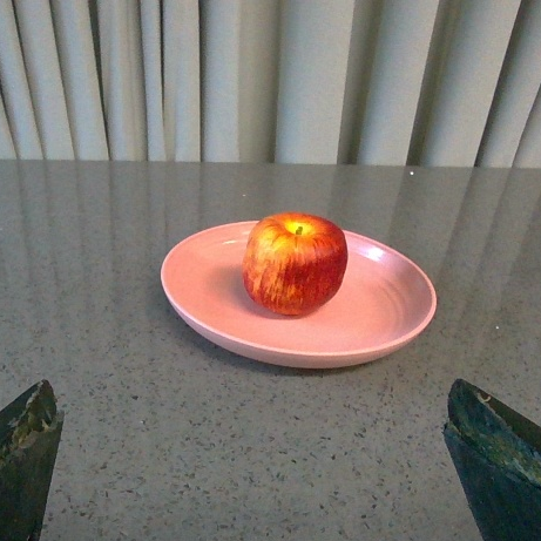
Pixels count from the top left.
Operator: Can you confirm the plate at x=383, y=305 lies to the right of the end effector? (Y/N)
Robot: Y
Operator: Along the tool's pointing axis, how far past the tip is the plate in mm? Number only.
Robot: 213
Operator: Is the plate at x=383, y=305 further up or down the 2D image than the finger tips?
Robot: up
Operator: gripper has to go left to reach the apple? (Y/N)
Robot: N
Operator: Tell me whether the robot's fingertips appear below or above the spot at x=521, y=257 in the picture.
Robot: below
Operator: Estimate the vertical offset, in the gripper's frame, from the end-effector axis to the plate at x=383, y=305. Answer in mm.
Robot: down 113
